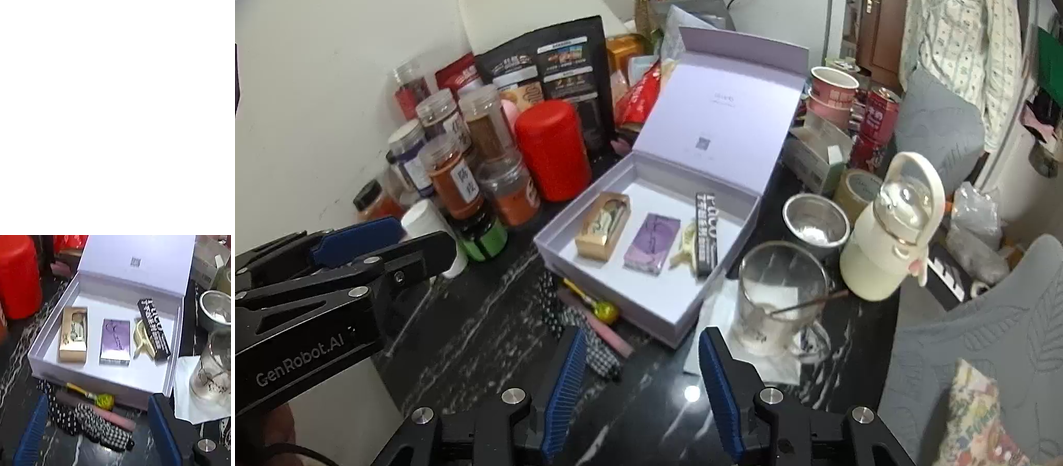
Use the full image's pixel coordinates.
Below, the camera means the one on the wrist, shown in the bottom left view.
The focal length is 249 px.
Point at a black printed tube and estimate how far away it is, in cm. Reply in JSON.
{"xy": [154, 329], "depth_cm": 43.6}
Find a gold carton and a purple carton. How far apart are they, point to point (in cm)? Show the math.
Gold carton: at (73, 334), depth: about 41.7 cm
Purple carton: at (115, 341), depth: about 43.7 cm
Gap across the image: about 7.4 cm
Depth gap = 43.7 - 41.7 = 2.0 cm
Straight-line distance = sqrt(gap across the image^2 + depth gap^2) = sqrt(7.4^2 + 2.0^2) = 7.7 cm
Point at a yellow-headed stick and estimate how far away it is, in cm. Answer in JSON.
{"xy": [98, 399], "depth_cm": 36.3}
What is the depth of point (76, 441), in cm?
34.3
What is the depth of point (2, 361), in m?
0.43
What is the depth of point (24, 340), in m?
0.46
